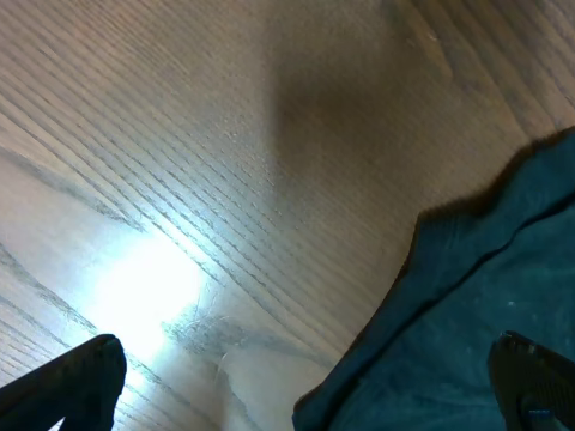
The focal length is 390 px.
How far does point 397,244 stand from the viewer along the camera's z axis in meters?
0.24

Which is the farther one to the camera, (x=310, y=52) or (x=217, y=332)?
(x=217, y=332)

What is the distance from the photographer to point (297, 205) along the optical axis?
23.1 cm

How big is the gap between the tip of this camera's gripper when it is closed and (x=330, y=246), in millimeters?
144

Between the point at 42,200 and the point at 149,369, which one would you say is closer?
the point at 42,200

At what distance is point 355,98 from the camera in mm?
221

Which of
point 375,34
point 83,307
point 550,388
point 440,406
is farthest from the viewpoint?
point 440,406

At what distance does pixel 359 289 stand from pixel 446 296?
57 millimetres

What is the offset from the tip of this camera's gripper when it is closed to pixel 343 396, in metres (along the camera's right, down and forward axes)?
(0.033, 0.087, 0.160)

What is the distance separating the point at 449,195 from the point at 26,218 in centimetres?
24.7

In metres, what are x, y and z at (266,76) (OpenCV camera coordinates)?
(-0.011, -0.077, 0.217)

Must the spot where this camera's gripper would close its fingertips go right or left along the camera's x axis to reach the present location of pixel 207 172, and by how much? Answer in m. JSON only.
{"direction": "left", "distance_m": 0.049}

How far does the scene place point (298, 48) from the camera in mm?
215

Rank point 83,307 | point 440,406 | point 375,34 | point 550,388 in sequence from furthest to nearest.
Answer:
point 440,406
point 83,307
point 375,34
point 550,388

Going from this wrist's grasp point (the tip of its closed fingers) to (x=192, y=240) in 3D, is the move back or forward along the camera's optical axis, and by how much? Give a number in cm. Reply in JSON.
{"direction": "forward", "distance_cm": 13.7}

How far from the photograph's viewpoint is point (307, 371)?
25.1cm

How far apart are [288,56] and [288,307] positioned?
147 millimetres

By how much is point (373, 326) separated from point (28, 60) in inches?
9.77

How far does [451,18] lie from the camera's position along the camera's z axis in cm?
21.5

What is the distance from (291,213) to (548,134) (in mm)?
165

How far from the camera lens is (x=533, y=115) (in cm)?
22.6

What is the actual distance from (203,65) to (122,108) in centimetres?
5.0

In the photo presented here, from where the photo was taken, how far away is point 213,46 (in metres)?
0.21

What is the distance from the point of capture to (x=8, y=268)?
0.758ft

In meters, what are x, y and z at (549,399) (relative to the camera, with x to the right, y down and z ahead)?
(0.050, 0.035, 0.071)

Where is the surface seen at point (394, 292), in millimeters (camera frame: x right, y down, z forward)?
(68, 49, 244)

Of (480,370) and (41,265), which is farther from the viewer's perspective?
(480,370)
